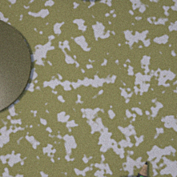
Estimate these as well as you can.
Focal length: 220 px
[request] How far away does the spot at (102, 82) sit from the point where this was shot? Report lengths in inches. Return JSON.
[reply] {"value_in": 8}
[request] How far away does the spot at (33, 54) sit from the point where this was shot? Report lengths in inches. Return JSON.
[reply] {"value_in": 8}
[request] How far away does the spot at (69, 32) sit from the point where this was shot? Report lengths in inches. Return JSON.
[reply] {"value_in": 8}
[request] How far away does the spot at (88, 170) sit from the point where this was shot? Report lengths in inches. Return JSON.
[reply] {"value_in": 7}
